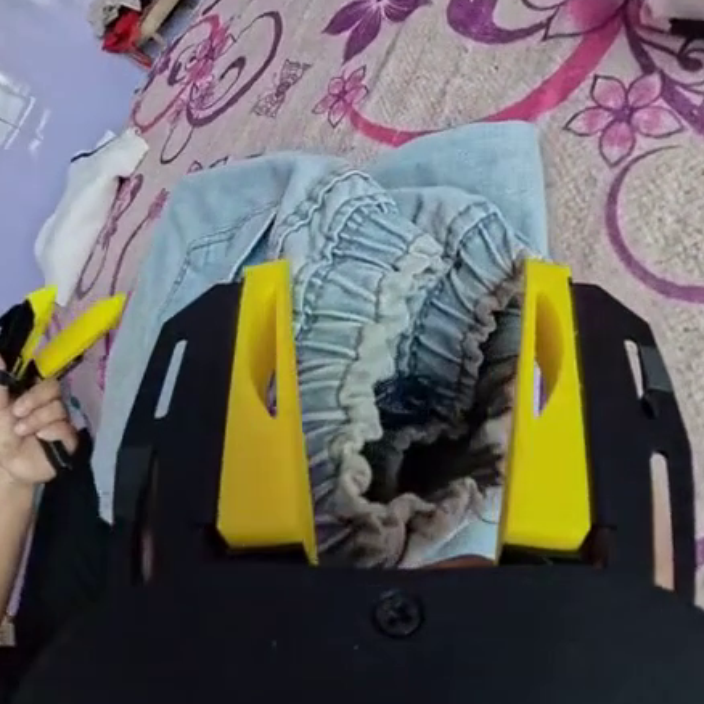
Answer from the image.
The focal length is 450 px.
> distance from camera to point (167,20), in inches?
67.6 in.
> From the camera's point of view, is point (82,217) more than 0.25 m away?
Yep.
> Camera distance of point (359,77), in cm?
31.5 cm.
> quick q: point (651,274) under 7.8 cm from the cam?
Nope.
